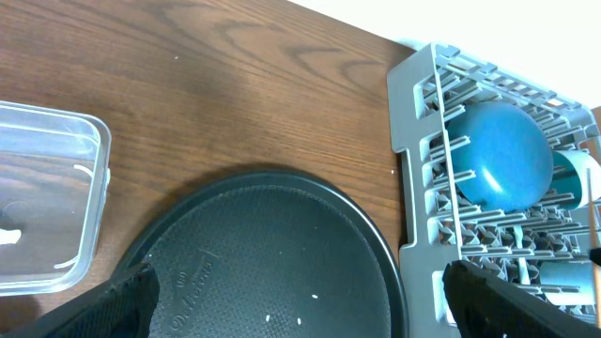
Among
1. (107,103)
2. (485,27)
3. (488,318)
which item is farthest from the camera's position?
(485,27)

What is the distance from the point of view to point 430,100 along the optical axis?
18.54 inches

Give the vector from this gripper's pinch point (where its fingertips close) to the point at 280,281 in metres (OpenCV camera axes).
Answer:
(-0.026, 0.100, 0.269)

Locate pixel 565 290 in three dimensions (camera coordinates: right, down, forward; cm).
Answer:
(43.7, 20.1, 50.2)

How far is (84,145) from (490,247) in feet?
1.823

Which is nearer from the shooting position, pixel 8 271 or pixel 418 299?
pixel 8 271

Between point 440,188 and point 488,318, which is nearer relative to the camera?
point 488,318

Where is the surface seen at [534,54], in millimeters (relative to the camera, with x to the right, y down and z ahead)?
(479, -237, 623)

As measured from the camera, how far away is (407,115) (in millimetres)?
493

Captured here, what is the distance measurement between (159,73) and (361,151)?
11.90 inches

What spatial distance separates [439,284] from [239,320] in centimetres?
25.4

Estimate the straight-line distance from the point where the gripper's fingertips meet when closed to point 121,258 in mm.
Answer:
273

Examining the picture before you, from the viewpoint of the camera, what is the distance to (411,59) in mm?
508

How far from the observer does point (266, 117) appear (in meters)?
0.423

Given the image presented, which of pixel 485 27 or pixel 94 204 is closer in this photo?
pixel 94 204

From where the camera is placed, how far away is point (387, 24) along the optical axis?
0.554 m

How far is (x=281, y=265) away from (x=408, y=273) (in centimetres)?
18.9

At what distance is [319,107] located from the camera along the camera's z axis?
1.538 ft

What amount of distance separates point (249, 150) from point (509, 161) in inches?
15.45

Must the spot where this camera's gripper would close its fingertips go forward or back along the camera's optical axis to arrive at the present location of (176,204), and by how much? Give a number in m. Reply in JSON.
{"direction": "forward", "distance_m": 0.232}

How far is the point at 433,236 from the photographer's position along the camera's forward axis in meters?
0.412

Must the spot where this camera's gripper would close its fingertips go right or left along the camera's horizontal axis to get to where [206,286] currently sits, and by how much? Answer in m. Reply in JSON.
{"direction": "left", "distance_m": 0.104}

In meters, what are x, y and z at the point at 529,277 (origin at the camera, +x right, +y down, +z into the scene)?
(0.405, 0.193, 0.540)

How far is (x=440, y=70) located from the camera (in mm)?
529

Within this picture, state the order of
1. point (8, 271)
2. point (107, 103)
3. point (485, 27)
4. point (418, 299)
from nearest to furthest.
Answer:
point (8, 271) < point (107, 103) < point (418, 299) < point (485, 27)

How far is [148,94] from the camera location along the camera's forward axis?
0.362 metres

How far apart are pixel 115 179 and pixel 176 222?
0.077 meters
